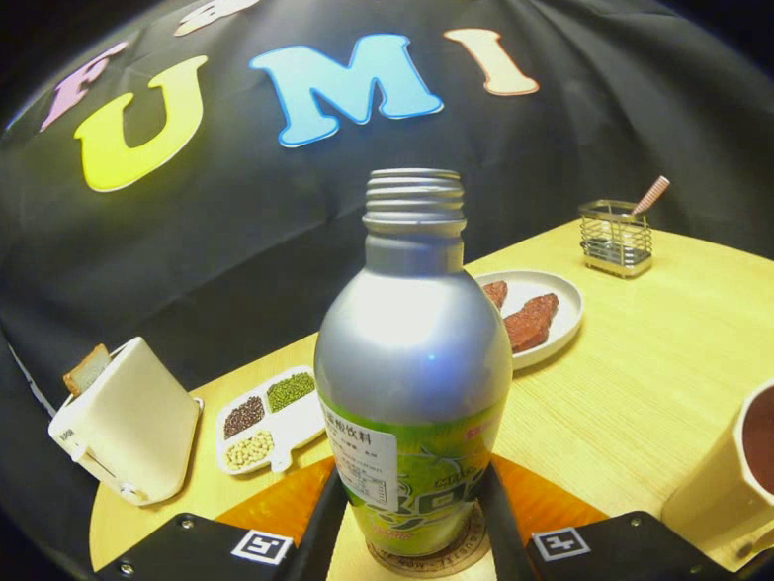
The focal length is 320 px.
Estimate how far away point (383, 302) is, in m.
0.08
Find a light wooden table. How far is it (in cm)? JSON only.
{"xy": [661, 380], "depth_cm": 20.5}
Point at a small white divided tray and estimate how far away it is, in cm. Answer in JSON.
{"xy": [270, 423], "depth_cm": 30.5}
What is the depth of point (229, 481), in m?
0.25
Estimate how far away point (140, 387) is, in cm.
25.9
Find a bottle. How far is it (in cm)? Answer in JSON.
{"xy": [412, 359], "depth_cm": 7.7}
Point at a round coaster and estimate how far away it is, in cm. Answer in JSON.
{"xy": [432, 564], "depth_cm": 13.7}
